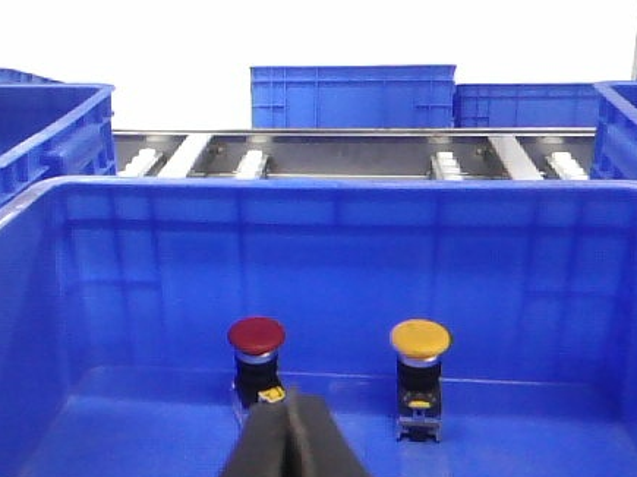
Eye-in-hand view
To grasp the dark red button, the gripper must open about 38mm.
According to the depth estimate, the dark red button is 483mm from the camera.
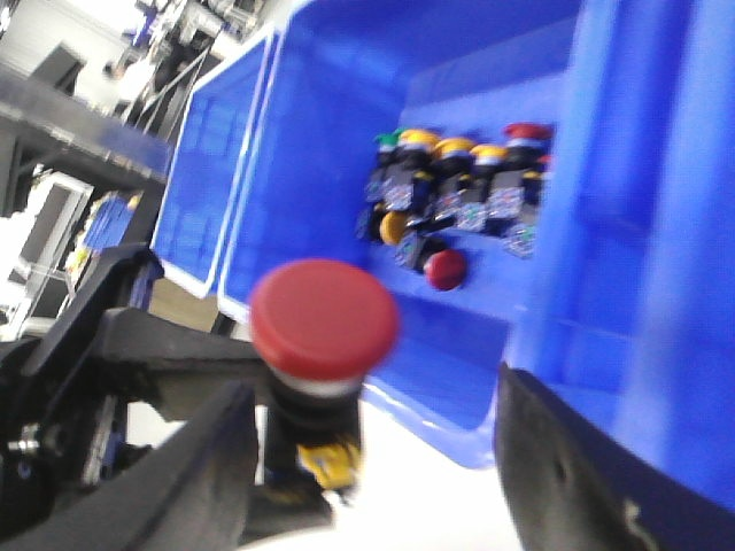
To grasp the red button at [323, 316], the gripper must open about 36mm.
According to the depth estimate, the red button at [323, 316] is 137mm from the camera.
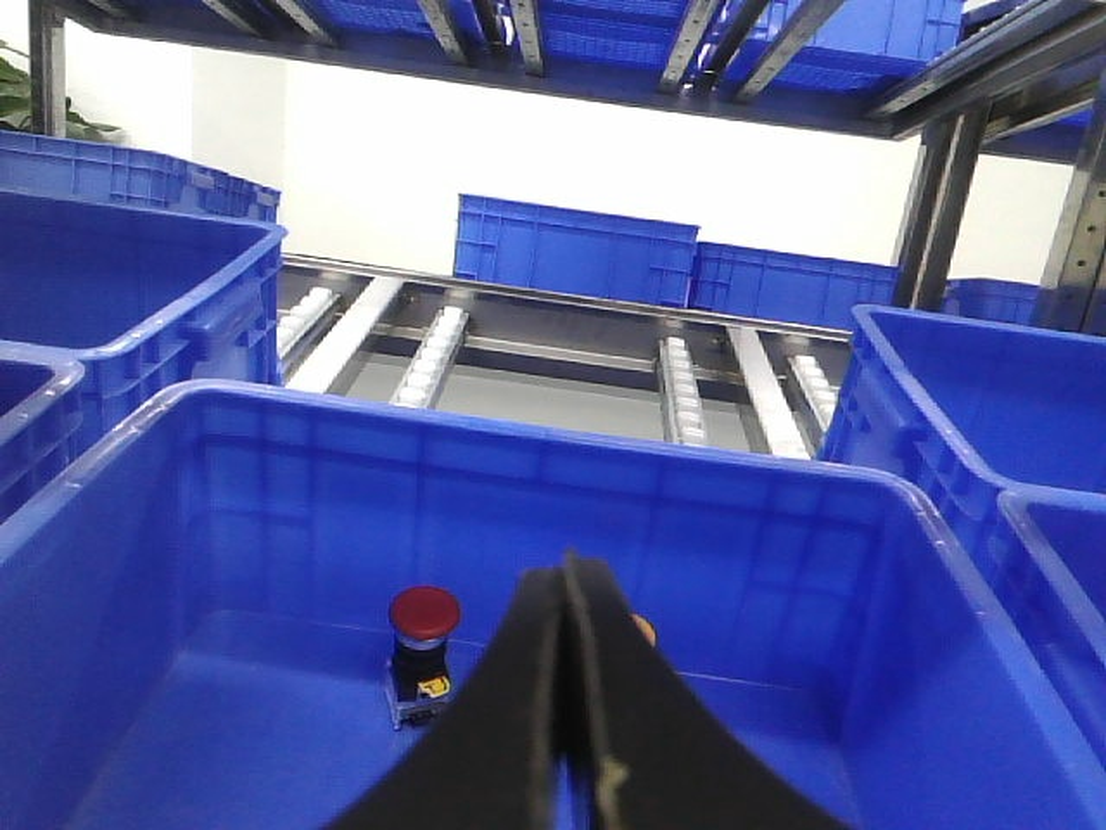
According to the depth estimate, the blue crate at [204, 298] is 614mm from the camera.
